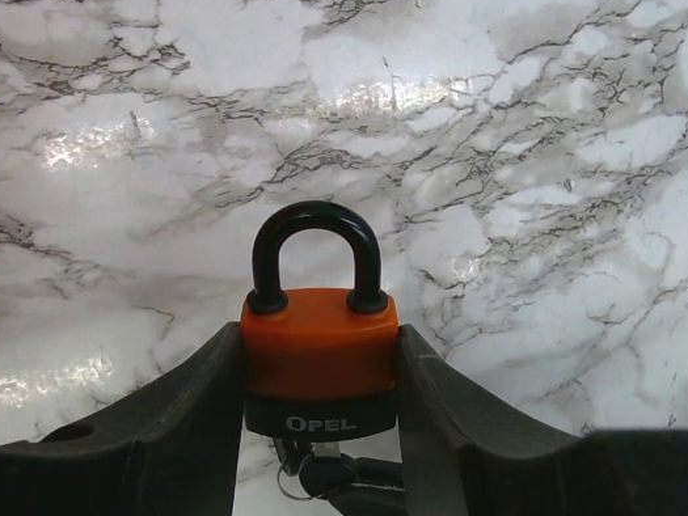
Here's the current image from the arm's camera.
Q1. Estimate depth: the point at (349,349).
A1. Maybe 13.1 cm.

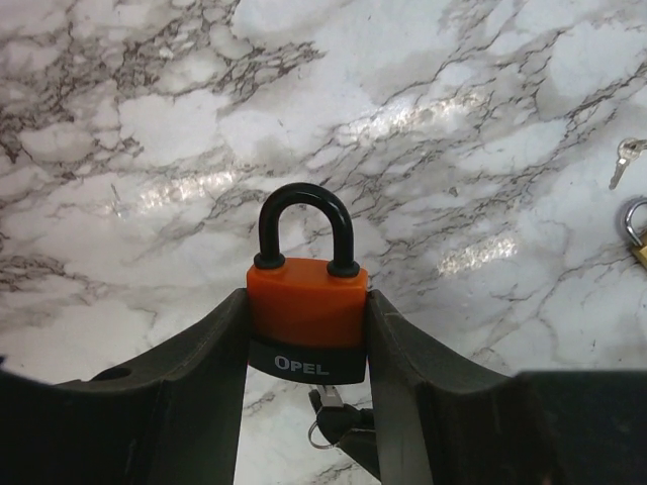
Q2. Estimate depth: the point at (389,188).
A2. Maybe 25.4 cm.

